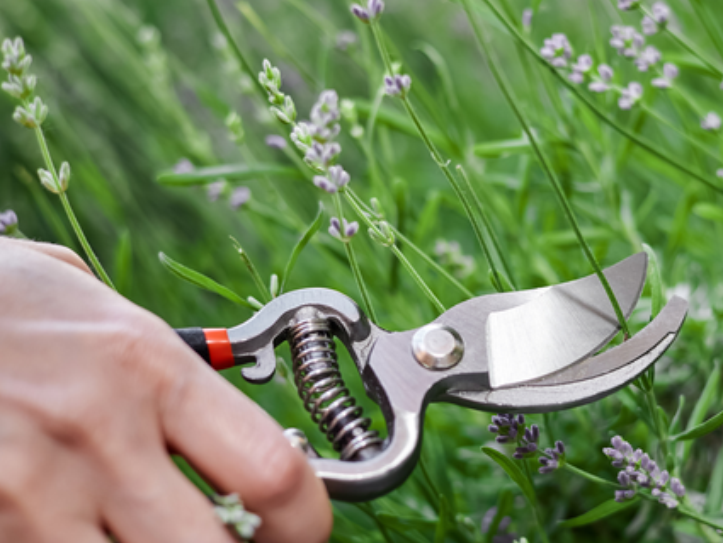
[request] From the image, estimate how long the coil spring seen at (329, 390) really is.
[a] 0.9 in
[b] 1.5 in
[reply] b
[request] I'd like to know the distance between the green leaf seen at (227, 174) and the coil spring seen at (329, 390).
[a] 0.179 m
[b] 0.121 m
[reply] b
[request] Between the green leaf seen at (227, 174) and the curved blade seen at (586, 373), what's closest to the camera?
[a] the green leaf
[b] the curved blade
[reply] b
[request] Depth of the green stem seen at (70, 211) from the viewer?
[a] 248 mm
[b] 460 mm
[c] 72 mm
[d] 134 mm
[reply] a
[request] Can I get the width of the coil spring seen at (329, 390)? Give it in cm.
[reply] 1.1 cm
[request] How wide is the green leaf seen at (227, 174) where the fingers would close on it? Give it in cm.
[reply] 0.5 cm
